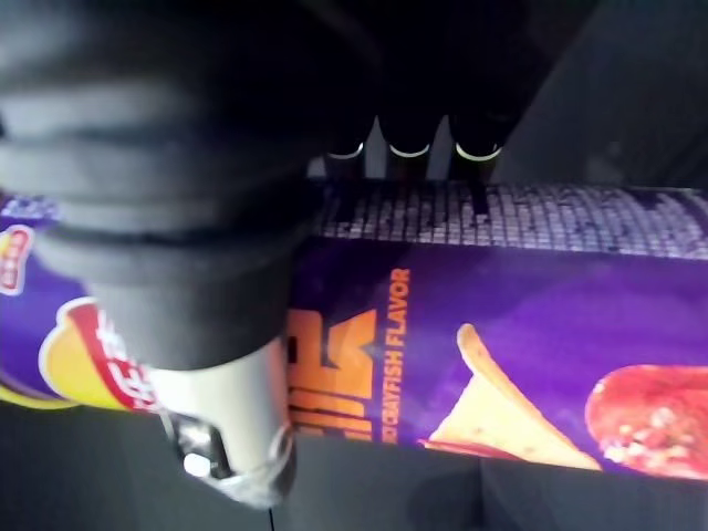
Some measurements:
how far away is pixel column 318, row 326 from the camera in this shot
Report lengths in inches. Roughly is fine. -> Roughly 3 in.
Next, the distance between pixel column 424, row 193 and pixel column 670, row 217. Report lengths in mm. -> Roughly 56 mm.
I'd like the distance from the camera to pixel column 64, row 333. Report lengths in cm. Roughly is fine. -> Roughly 9 cm.
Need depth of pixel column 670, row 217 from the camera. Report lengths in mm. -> Roughly 76 mm.
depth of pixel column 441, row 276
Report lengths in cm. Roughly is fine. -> Roughly 7 cm.
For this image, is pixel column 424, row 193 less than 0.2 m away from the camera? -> Yes.
